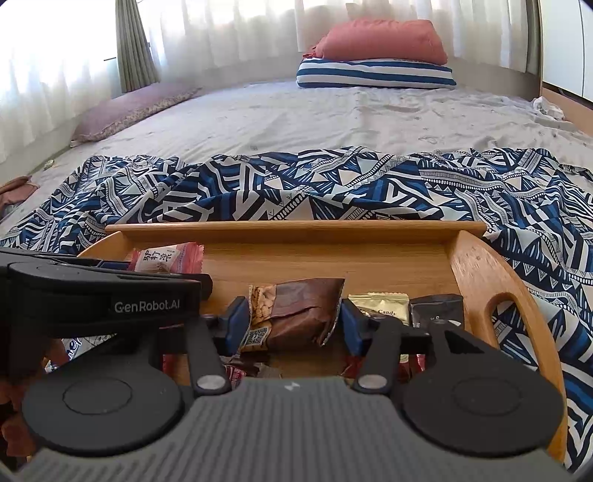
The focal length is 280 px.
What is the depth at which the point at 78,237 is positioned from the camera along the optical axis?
24.0 cm

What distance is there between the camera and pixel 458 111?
1.910ft

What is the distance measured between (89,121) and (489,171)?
148.4 cm

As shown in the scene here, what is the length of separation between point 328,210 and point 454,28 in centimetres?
138.4

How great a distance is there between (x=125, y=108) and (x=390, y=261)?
1349mm

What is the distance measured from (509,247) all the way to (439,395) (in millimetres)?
211

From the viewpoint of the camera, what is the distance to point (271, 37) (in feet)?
3.751

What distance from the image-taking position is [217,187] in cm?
32.0

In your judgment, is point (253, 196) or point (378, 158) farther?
point (378, 158)

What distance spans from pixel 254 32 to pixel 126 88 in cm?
78.2

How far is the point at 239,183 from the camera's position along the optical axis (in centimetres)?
33.7

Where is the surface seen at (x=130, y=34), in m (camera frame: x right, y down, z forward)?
(-0.921, -1.141, 1.037)

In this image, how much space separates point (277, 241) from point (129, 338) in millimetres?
159

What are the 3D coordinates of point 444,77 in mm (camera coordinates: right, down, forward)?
(584, -614, 820)

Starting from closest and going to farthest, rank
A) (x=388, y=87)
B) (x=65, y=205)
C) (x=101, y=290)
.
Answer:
(x=101, y=290) < (x=65, y=205) < (x=388, y=87)

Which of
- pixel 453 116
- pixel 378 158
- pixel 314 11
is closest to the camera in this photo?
pixel 378 158

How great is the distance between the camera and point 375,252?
8.10 inches

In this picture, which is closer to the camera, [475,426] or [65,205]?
[475,426]

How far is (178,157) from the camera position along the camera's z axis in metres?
0.456

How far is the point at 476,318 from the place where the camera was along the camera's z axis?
14.3 cm

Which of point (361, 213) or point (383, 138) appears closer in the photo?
point (361, 213)

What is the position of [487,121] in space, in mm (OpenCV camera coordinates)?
(475, -282, 512)

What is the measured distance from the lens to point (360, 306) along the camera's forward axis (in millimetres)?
158
